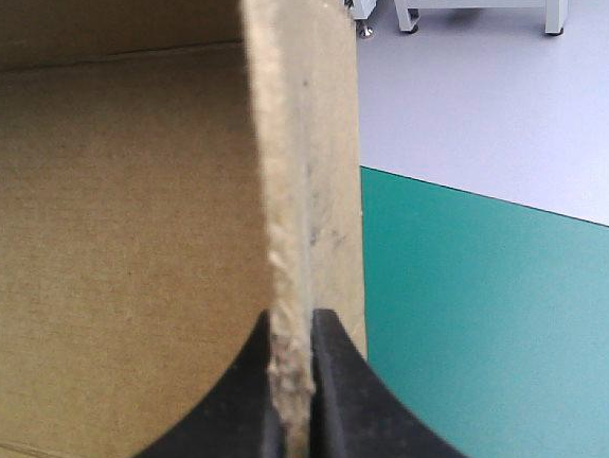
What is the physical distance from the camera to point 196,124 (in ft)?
0.69

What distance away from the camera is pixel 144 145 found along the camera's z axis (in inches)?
8.52

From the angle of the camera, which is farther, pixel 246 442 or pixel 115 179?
pixel 115 179

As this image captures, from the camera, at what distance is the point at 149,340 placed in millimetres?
231

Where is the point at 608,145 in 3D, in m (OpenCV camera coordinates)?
(0.815, -0.224, 1.430)

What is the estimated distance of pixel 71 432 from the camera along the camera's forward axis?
251 mm

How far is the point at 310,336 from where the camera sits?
0.10m

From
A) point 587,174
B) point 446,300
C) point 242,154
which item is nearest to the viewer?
point 242,154

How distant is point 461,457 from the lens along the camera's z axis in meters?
0.07

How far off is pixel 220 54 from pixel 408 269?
0.40 metres

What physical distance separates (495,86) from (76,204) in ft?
5.63

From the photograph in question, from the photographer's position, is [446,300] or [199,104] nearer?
[199,104]

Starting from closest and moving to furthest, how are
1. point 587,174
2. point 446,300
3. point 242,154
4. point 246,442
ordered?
point 246,442 < point 242,154 < point 446,300 < point 587,174

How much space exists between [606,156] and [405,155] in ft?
1.78

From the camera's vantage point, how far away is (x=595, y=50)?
1668 millimetres

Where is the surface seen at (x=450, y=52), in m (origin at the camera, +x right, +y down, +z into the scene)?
(0.531, -0.642, 1.904)

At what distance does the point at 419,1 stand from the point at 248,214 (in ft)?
6.90

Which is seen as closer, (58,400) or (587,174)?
(58,400)

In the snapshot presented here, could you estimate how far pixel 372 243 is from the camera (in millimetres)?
597

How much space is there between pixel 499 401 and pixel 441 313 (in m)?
0.10

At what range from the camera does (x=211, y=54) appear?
0.20m

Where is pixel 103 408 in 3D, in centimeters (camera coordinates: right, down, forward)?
(-9.3, 8.2, 24.4)

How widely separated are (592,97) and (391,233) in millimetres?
1276
